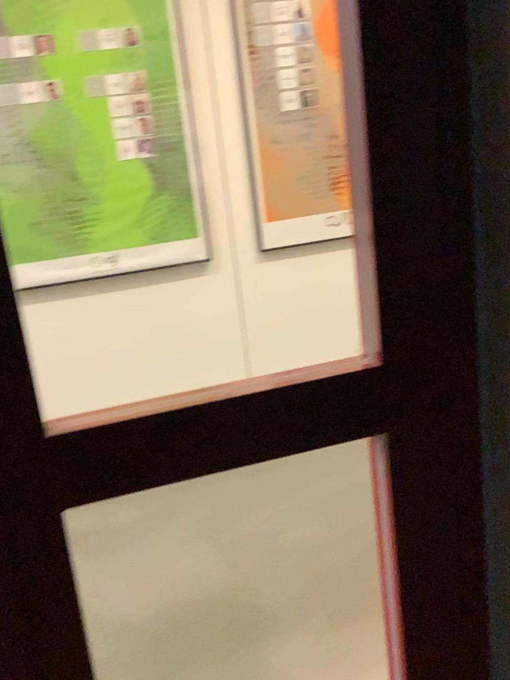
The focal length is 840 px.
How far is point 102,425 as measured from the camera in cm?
96

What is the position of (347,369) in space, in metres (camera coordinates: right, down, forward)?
(0.11, 0.04, 1.02)

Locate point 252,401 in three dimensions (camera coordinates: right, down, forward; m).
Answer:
(0.00, 0.07, 0.99)

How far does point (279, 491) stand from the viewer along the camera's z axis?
333 centimetres

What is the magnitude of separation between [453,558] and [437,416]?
211 mm

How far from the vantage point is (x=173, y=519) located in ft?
10.3

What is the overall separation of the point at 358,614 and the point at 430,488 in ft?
5.07

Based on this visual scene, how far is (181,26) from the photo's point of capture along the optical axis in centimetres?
349

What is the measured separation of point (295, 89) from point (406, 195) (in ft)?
9.34

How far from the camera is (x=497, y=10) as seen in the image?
93cm

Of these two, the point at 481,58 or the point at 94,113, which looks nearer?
the point at 481,58

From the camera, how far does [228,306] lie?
380 centimetres

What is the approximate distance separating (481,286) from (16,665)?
28.1 inches

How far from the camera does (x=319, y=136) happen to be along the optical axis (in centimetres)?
378

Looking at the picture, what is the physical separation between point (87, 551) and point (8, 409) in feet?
7.28

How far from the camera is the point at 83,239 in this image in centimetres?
351

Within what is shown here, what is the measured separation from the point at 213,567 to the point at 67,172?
1.70 metres

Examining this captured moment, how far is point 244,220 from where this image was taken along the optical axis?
147 inches

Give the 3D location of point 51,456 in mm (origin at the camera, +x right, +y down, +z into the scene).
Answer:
(-227, 130, 932)

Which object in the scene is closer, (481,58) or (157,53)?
(481,58)
